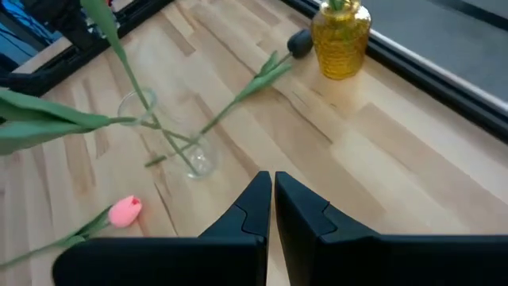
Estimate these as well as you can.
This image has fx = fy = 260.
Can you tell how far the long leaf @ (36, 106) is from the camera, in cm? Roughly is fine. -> It's about 16 centimetres away.
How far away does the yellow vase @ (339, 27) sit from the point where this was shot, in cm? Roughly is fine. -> The yellow vase @ (339, 27) sits about 30 centimetres away.
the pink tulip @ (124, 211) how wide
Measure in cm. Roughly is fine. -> About 3 centimetres.
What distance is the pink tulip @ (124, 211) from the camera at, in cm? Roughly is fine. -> Approximately 34 centimetres.
